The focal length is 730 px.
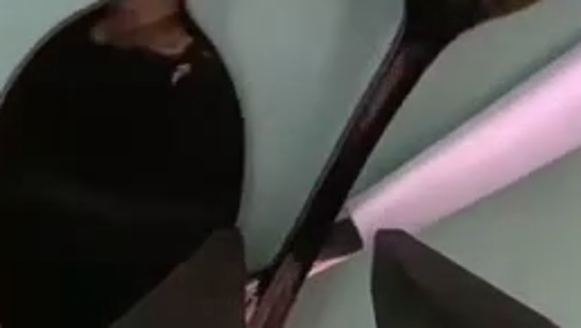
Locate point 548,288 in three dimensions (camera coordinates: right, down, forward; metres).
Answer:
(0.043, 0.021, 0.126)

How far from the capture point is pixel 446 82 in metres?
0.110

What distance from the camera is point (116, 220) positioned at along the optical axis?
0.105 meters

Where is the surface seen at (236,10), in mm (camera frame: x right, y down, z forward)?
(-8, -21, 100)

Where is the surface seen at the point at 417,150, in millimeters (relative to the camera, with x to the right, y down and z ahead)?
(19, -2, 113)

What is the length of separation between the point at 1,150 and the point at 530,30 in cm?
7.9

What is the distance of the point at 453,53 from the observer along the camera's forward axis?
10.9cm

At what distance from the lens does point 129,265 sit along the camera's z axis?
108 mm

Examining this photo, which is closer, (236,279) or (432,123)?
(236,279)

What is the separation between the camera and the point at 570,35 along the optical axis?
112mm

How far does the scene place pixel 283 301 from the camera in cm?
11.3

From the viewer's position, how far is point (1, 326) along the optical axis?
0.107 meters

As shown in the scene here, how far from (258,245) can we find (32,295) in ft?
0.112

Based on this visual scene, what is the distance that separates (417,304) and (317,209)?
2.8 cm

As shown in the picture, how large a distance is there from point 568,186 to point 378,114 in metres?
0.036

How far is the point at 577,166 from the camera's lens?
4.70 inches

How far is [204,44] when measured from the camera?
101 mm

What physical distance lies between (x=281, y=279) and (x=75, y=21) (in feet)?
0.158
